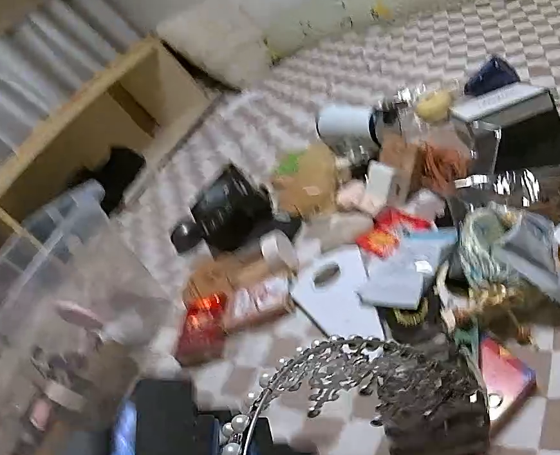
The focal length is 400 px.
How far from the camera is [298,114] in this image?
0.830 metres

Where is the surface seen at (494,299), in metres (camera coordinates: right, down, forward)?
(0.153, 0.042, 0.250)

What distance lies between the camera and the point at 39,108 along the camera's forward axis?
1063mm

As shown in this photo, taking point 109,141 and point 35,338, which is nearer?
point 35,338

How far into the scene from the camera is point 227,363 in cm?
40.7

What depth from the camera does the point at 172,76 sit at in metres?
1.163

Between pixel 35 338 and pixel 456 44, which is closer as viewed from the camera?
pixel 35 338

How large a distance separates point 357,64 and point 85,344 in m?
0.838

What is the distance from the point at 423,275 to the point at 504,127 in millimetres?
200

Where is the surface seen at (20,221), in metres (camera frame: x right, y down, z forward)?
(-0.695, -0.055, 0.921)

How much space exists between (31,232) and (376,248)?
54.1 cm

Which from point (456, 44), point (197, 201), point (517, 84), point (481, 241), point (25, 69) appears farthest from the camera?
point (25, 69)

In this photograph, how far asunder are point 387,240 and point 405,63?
526mm

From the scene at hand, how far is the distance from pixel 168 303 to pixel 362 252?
0.945ft

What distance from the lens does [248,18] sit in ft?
4.019

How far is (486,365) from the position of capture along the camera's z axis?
239 mm

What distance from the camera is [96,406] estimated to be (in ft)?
1.351

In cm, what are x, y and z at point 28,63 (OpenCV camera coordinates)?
(-77.9, -60.1, 104.1)

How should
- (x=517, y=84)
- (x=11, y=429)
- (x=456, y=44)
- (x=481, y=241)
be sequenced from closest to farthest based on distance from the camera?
(x=481, y=241) < (x=11, y=429) < (x=517, y=84) < (x=456, y=44)

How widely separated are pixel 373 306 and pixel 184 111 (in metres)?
1.102

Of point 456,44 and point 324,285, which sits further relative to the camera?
point 456,44

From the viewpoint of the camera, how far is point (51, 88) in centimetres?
110.6

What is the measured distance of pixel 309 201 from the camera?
21.29 inches
